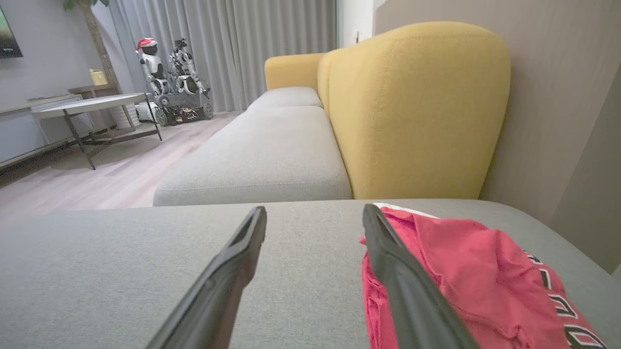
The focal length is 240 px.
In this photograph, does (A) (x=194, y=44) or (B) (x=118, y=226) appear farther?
(A) (x=194, y=44)

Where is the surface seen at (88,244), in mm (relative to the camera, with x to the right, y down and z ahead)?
(-366, 83, 381)

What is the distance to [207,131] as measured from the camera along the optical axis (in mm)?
2630

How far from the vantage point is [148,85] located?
10.960 ft

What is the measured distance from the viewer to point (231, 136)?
934mm

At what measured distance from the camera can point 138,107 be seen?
310.8 cm

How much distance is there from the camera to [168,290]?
285mm

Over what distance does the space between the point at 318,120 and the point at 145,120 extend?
10.348ft

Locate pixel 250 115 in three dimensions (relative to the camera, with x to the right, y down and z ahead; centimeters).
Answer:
(-32.8, -42.8, 130.2)

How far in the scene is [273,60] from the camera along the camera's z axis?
8.908ft

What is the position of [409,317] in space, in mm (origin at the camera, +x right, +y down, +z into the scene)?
(27, 34, 65)

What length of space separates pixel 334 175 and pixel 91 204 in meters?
1.446

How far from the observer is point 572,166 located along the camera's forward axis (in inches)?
15.40

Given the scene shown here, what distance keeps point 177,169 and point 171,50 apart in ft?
11.494

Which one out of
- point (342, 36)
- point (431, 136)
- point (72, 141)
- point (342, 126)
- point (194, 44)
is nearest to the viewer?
point (431, 136)

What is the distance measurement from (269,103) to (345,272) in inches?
65.33

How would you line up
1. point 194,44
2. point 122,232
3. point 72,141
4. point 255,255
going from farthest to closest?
1. point 194,44
2. point 72,141
3. point 122,232
4. point 255,255

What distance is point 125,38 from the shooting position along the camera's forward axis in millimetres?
3103

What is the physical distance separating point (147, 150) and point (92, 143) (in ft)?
1.911

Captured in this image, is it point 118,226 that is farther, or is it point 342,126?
point 342,126

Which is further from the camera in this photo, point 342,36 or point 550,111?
point 342,36

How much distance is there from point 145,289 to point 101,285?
69 mm

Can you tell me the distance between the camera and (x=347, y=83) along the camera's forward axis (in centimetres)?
73.6
